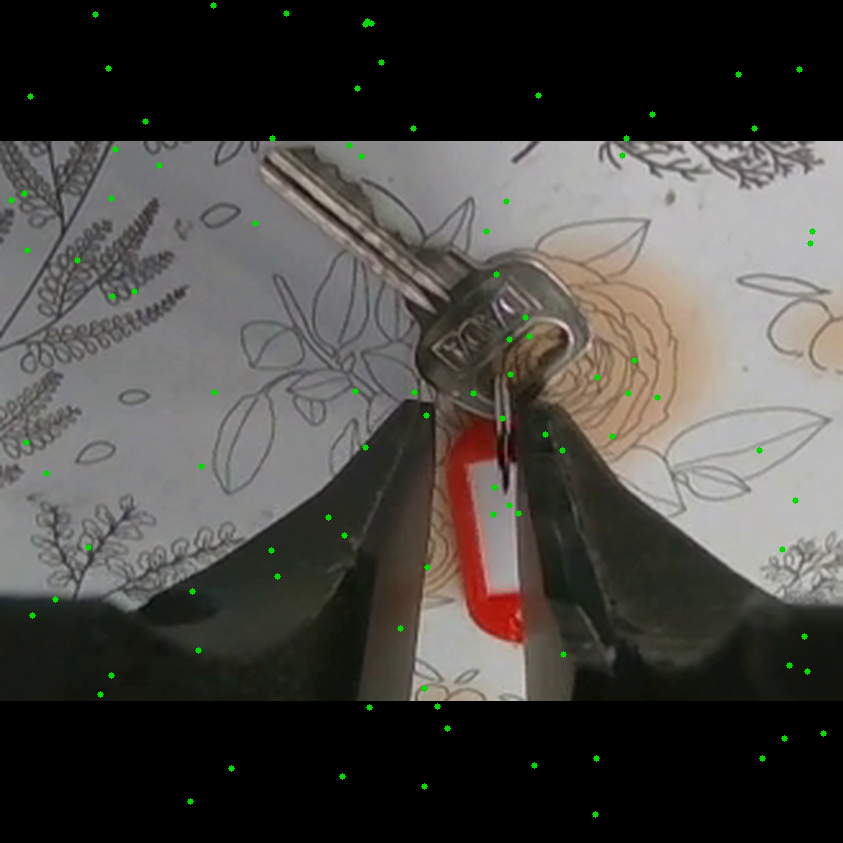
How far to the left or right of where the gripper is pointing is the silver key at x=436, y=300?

About 0.4 centimeters left, I think.

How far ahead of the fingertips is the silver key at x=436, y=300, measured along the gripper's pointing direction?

I'd say 1.1 centimeters.

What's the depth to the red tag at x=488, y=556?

Depth: 16.1 centimeters.

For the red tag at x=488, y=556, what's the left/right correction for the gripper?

0.3 centimeters right.

